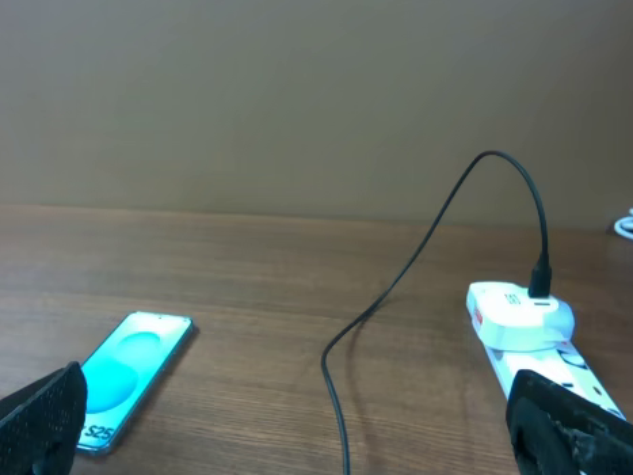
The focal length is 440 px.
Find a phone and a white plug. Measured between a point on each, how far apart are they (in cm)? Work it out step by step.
Phone: pixel (125, 367), depth ≈ 36.3 cm
White plug: pixel (522, 323), depth ≈ 33.1 cm
Offset in the image plane ≈ 31.6 cm
Depth offset = 36.3 - 33.1 = 3.2 cm
Distance = sqrt(offset in the image plane^2 + depth offset^2) = sqrt(31.6^2 + 3.2^2) = 31.8 cm
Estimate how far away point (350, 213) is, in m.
0.641
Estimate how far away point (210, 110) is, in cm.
60.9
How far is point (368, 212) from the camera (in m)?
0.636
